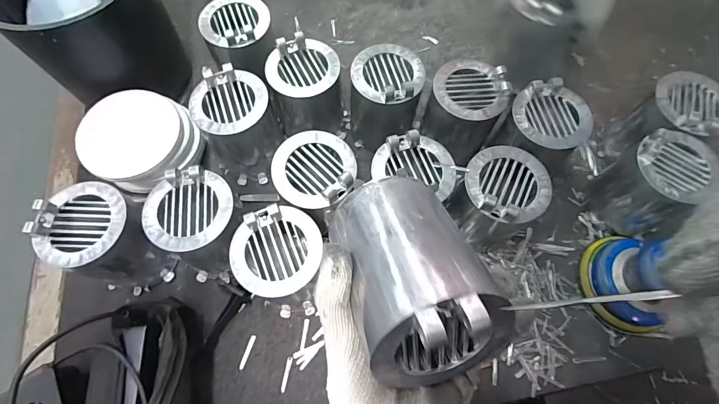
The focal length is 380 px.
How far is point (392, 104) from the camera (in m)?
0.445
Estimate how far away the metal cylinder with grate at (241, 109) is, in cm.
45.6
